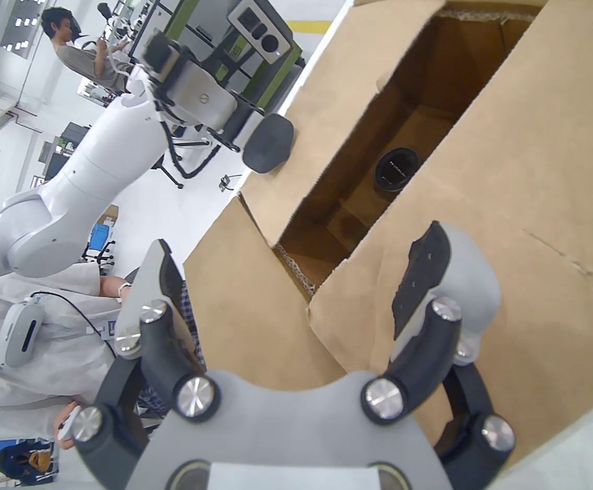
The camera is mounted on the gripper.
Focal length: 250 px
From where the picture was taken, the box at (558, 132) is about 9.6 cm away.
Looking through the camera, the spot at pixel (457, 82) is about 21.4 cm away.
Along the camera's viewing axis, the spot at pixel (144, 287) is 9.2 cm out.
